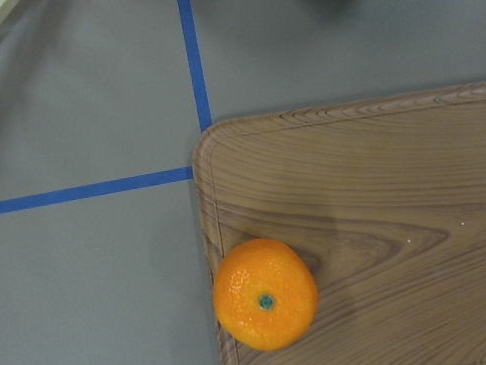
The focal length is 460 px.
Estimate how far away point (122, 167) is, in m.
0.362
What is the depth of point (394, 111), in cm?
34.5
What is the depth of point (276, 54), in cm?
36.0
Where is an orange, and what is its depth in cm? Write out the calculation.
Location: (265, 297)
Opposite edges: (225, 256), (303, 333)
Size in the image = √((303 − 225)² + (333 − 256)²) = 110 px
Real size ≈ 6.9 cm
Distance from the camera = focal length × real size / size in the image = 460 × 6.9 / 110 = 28.9 cm
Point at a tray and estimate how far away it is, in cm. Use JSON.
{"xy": [398, 195], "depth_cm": 34.2}
